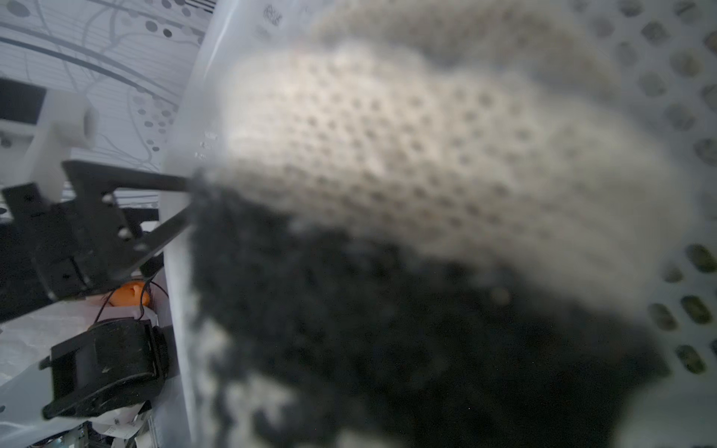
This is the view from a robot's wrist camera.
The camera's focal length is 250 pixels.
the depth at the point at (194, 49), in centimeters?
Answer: 39.8
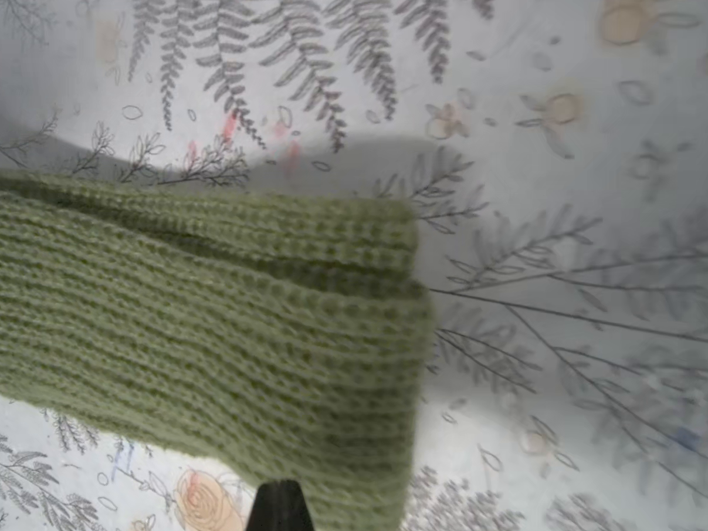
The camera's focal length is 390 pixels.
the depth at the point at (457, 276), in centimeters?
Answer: 14.0
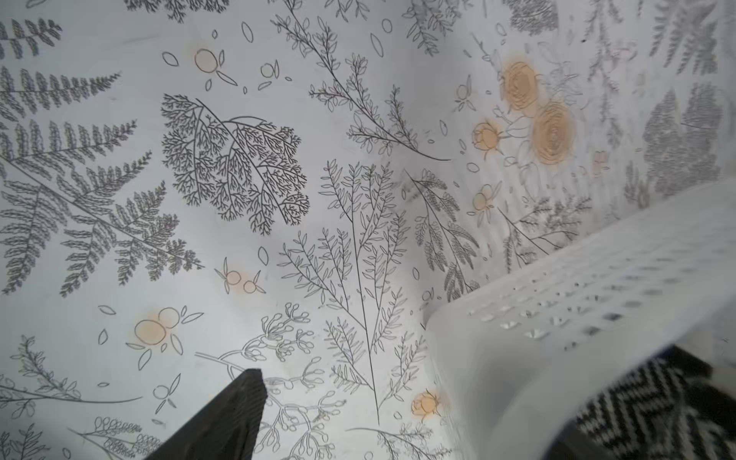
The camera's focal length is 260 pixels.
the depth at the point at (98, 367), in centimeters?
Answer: 12.1
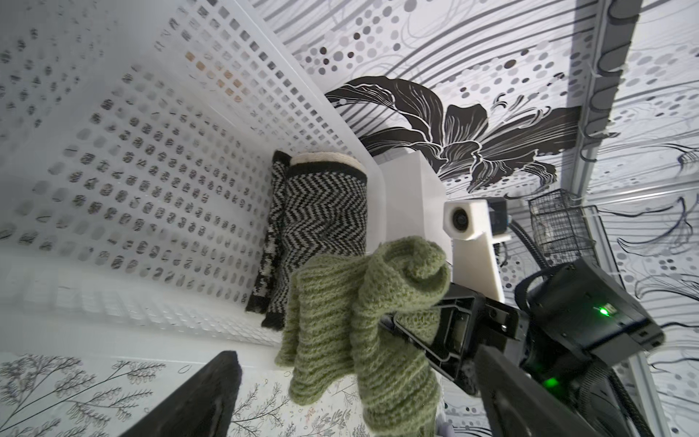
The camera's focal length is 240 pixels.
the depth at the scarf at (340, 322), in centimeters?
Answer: 16.6
